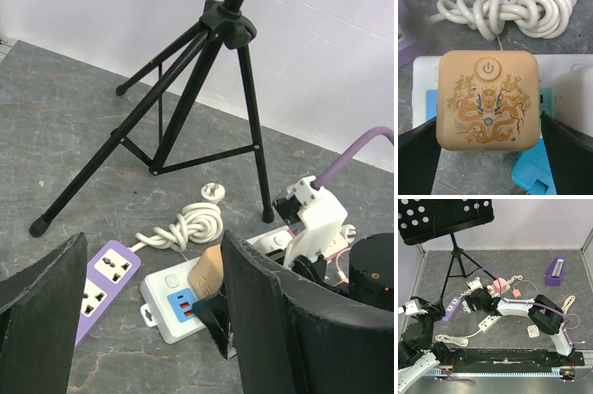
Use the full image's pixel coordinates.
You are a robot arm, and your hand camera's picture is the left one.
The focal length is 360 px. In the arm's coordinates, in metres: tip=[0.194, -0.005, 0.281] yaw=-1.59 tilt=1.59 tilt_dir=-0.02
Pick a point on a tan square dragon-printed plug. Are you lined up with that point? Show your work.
Tan square dragon-printed plug: at (206, 269)
Spot straight below the gripper: (70, 391)
Offset right in the picture ≈ 0.126 m
Offset up in the picture ≈ 0.119 m
Picture right, in the arm's axes = (cos(yaw), sin(yaw)) = (cos(-1.59), sin(-1.59)) = (-0.019, -1.000)
Picture up, in the arm's axes = (-sin(yaw), cos(yaw)) = (1.000, -0.019)
Move = offset right × picture right + offset up × picture up = 0.126 × (-0.019, -1.000) + 0.119 × (1.000, -0.019) = (0.117, -0.128) m
Goal = tip + move = (0.194, -0.005) + (0.117, -0.128) = (0.311, -0.133) m
Length of the move = √(0.117² + (-0.128)²) = 0.173 m
Lined up (within 0.02 m)? 0.173 ≥ 0.02, so no
